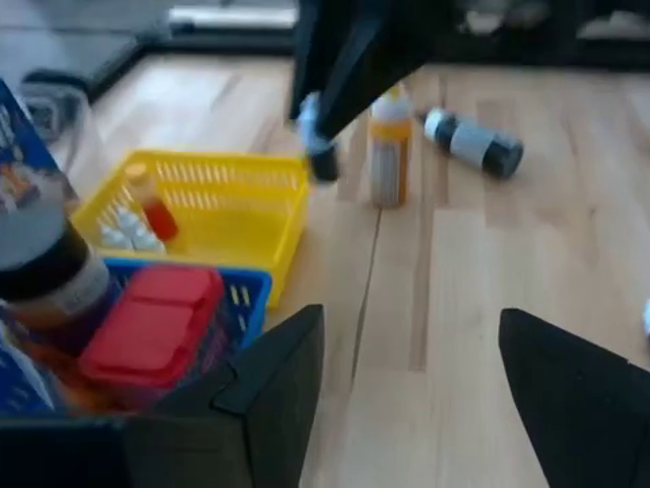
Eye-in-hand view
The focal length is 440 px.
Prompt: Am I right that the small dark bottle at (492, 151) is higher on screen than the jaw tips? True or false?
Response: true

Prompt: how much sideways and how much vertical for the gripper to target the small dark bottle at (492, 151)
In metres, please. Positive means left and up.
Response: (-0.094, 0.003)

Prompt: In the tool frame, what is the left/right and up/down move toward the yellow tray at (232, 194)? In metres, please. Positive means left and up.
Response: (0.127, -0.026)

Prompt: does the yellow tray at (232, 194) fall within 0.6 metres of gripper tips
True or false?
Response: true

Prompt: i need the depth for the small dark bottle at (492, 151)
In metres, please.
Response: 0.390

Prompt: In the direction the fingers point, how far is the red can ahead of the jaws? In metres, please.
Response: 0.072

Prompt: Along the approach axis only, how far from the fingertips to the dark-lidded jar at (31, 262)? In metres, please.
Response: 0.081

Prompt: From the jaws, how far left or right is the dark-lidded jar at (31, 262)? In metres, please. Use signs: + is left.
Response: 0.162

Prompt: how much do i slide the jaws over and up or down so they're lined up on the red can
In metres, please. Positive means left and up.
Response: (0.105, -0.050)

